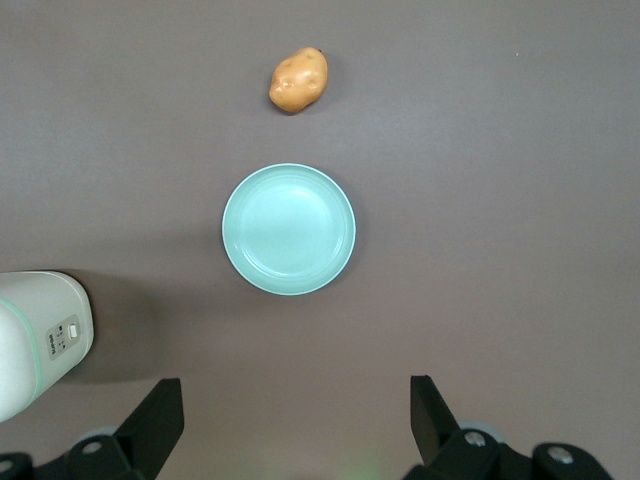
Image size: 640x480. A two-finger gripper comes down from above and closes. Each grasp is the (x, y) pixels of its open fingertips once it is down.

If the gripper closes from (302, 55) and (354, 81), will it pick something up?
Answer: No

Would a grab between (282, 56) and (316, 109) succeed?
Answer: Yes

